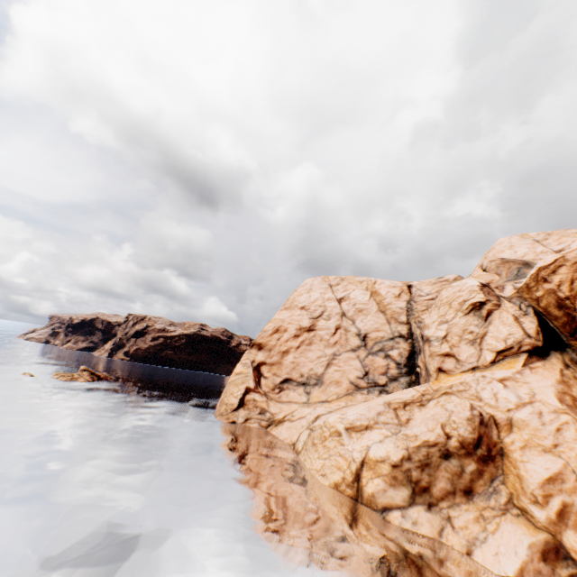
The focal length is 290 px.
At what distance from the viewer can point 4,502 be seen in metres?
14.9

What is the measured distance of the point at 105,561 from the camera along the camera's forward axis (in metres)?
12.2

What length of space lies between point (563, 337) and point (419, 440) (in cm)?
2026

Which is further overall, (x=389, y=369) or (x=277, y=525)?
(x=389, y=369)

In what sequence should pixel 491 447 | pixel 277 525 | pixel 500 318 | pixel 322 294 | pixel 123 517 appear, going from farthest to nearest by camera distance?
pixel 322 294, pixel 500 318, pixel 491 447, pixel 277 525, pixel 123 517

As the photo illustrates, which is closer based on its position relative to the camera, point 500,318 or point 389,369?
point 500,318

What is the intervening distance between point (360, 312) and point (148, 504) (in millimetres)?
42755

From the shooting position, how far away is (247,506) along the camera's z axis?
59.9 ft

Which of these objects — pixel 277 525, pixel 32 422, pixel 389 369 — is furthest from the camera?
pixel 389 369

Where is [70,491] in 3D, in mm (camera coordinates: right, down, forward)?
(-12665, 11826, 16781)

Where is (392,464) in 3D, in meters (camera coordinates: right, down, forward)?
(7.78, 13.17, 21.56)

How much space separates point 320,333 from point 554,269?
33.1 meters

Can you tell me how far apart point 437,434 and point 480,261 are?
147 feet

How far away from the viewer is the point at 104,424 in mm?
29391

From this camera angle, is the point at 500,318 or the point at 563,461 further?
the point at 500,318

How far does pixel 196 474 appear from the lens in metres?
21.4

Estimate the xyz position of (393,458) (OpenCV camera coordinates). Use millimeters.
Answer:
(7941, 12849, 21812)

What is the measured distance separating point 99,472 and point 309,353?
3477 cm

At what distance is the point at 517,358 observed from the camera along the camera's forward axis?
92.9ft

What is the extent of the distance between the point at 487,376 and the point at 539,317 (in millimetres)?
10887

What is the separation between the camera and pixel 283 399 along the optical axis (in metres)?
45.3

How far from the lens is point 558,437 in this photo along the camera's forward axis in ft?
66.9

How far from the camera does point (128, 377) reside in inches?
2388
